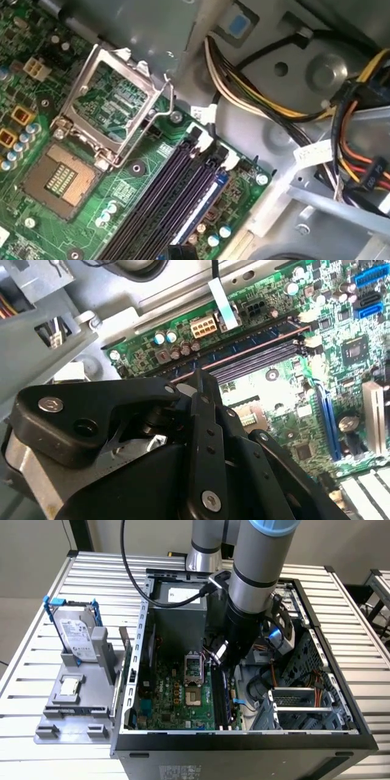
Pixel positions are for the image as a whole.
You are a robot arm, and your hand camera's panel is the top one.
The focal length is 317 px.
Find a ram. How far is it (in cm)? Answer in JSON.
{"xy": [196, 211], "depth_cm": 19.0}
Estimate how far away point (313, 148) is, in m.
0.189
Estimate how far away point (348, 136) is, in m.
0.195
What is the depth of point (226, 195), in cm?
21.7
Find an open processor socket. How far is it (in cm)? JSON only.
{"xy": [63, 184], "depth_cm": 21.4}
